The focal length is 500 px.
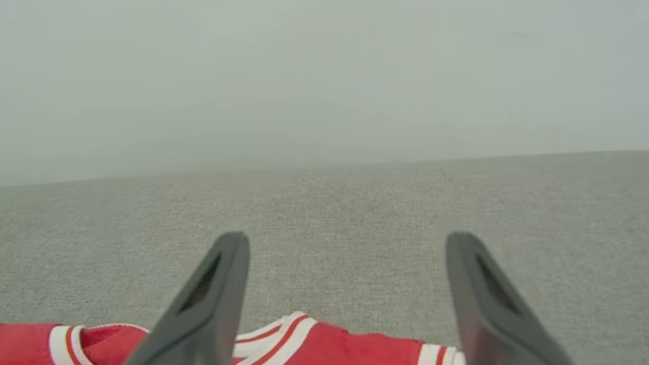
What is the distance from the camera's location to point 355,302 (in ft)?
0.99

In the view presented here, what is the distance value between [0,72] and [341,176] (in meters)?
0.50

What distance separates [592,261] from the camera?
1.038 feet

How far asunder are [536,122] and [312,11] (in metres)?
0.31

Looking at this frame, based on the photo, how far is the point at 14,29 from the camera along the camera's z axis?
24.82 inches

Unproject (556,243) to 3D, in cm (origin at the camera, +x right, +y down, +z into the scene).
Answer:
(16.1, 4.2, 33.6)

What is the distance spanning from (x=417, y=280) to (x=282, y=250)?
0.10m

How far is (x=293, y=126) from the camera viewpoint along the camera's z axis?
65.3cm

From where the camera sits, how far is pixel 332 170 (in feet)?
1.60

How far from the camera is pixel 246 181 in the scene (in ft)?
1.55

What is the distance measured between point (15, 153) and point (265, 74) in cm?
39.4

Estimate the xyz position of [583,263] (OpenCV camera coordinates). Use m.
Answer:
(0.171, 0.053, 0.315)

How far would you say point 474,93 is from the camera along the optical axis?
609 millimetres

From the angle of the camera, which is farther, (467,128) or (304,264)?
(467,128)

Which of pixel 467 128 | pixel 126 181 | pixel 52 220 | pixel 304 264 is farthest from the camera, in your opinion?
pixel 467 128

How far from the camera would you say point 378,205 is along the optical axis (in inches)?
15.82

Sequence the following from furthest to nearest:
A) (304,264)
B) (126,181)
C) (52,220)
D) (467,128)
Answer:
(467,128) > (126,181) > (52,220) > (304,264)

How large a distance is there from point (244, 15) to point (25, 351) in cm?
43.9

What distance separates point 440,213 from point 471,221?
2.5 centimetres

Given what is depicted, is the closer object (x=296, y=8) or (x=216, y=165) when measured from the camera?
(x=296, y=8)

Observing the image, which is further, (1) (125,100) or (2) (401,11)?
(1) (125,100)

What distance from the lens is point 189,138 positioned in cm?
67.8

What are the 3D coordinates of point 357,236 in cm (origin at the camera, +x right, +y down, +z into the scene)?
(2.4, 4.0, 36.4)
